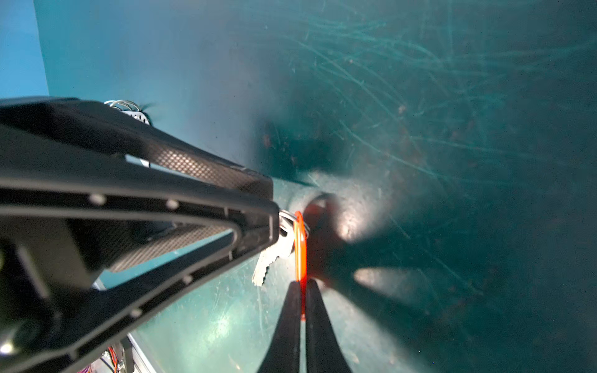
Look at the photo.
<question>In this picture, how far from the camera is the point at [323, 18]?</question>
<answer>Close to 9 centimeters.</answer>
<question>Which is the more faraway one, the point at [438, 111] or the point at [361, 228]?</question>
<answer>The point at [361, 228] lies farther out.</answer>
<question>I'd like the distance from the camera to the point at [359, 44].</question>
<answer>8 centimeters.</answer>
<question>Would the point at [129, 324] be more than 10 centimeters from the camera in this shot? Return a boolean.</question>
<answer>False</answer>
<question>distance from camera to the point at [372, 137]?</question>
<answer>I'd say 8 centimeters.</answer>
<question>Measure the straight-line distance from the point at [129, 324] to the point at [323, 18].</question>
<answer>It comes to 12 centimeters.</answer>
